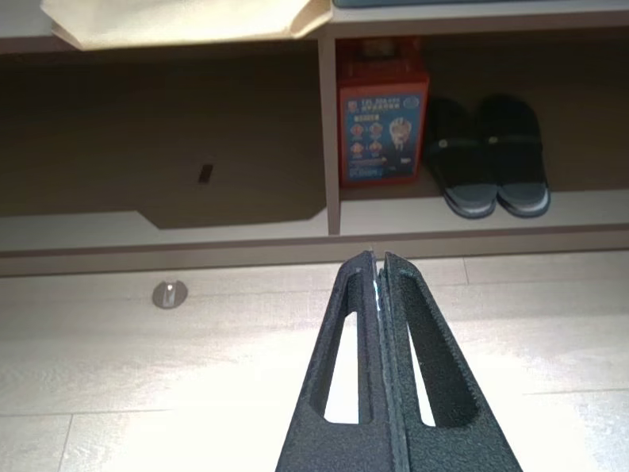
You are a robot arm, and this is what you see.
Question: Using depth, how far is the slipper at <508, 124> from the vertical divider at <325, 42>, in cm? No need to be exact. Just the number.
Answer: 46

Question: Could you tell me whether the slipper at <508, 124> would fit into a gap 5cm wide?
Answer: no

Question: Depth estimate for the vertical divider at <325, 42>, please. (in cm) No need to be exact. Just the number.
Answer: 56

